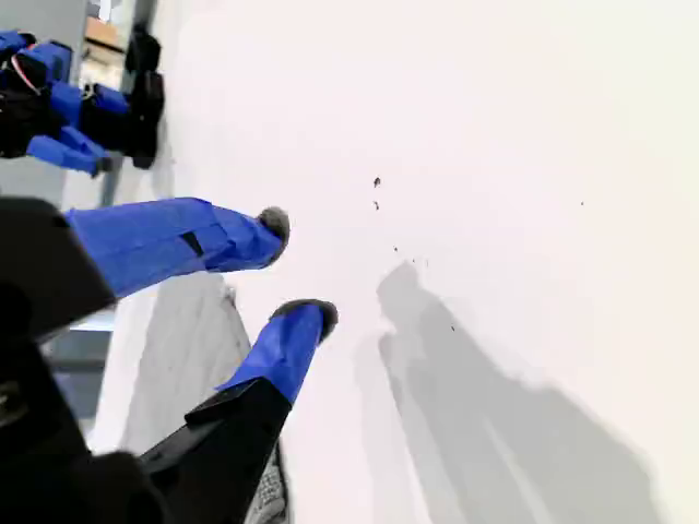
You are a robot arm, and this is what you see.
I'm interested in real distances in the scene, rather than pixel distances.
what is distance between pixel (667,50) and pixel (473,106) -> ~5.2 cm
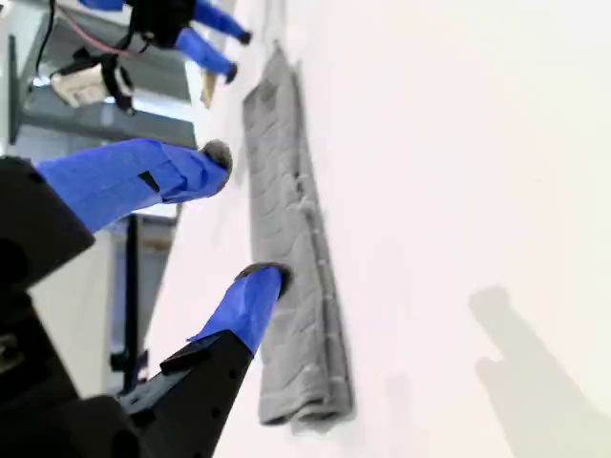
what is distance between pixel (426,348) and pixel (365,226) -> ~9.2 cm
